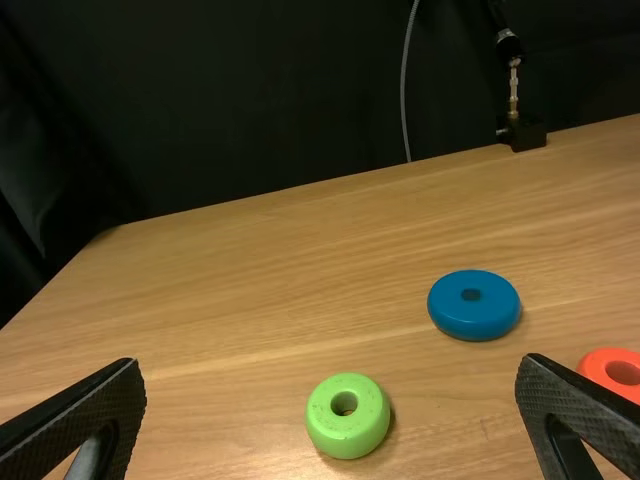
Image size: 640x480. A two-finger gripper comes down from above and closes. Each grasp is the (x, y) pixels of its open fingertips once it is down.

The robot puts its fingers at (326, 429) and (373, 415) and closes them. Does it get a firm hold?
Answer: No

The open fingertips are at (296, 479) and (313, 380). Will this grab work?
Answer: No

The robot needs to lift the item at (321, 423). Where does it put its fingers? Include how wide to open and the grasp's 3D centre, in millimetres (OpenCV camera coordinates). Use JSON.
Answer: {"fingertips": [[292, 440], [406, 403]], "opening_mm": 74, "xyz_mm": [17, 114, 241]}

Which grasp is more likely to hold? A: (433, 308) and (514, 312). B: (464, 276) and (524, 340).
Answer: B

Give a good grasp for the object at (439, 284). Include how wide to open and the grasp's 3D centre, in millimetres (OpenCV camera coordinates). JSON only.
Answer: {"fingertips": [[414, 309], [535, 311]], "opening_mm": 88, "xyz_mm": [115, 56, 300]}

